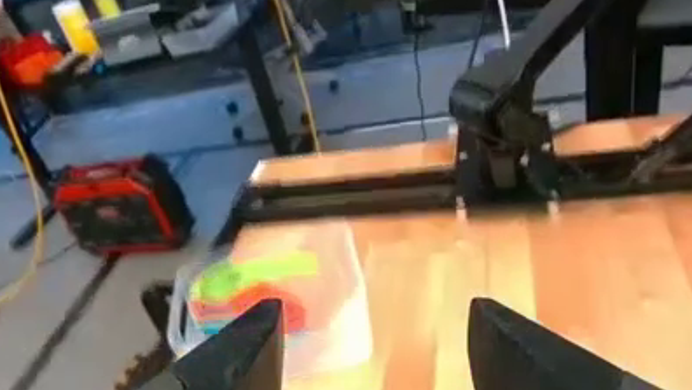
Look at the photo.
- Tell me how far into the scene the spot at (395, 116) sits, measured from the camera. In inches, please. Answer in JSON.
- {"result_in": 111}
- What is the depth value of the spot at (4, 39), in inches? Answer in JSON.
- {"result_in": 84}
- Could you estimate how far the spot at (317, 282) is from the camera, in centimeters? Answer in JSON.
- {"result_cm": 57}
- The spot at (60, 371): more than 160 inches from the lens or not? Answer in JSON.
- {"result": false}
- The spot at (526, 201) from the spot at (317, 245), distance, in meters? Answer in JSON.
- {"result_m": 0.26}
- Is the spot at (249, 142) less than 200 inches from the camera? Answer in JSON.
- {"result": true}
